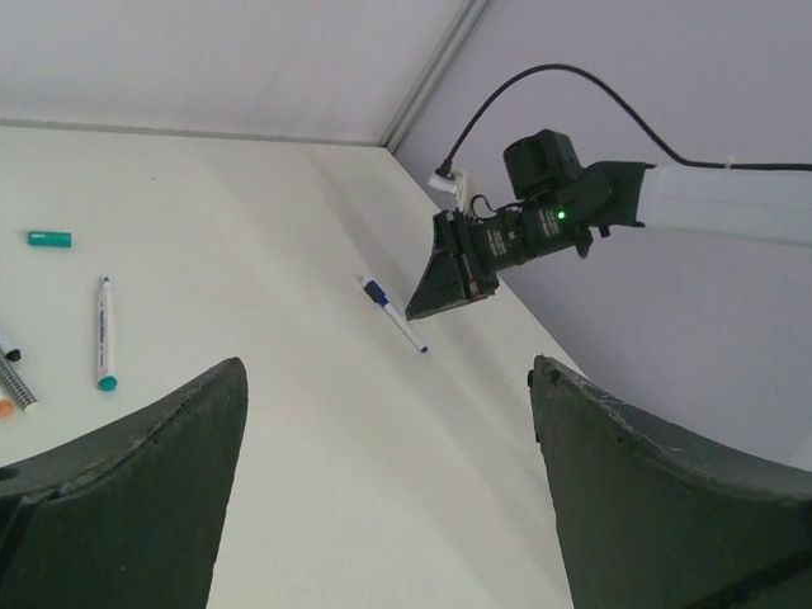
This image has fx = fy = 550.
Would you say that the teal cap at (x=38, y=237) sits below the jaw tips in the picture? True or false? False.
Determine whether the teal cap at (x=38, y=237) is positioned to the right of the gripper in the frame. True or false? False.
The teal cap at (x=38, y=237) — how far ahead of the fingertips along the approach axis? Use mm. 247 millimeters.
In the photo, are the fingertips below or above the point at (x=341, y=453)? Above.
